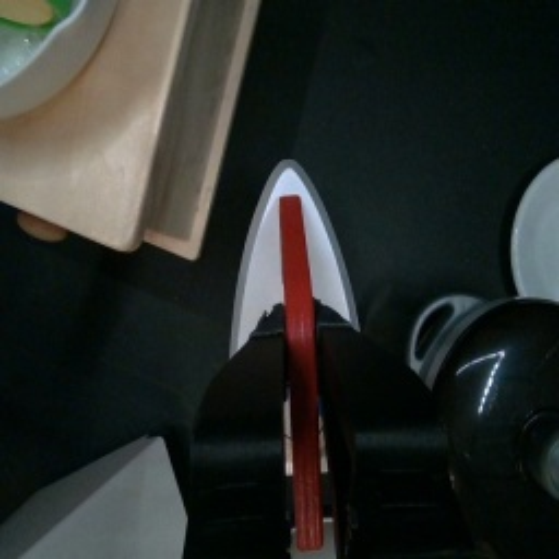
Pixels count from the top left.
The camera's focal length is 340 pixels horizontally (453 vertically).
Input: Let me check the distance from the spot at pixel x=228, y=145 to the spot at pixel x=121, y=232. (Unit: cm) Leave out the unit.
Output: 12.3
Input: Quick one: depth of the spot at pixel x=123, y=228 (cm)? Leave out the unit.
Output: 14.1
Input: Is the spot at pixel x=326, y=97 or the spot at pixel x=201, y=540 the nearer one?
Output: spot at pixel x=201, y=540
